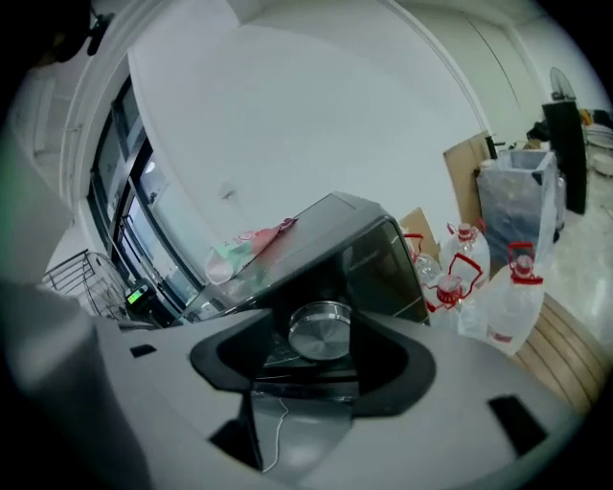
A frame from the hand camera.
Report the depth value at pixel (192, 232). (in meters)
1.296
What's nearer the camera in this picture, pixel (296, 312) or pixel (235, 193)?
pixel (296, 312)
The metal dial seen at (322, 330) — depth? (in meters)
0.108
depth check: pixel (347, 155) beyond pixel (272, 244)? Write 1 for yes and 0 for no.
1
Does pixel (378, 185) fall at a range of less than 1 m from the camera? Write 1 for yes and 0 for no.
1
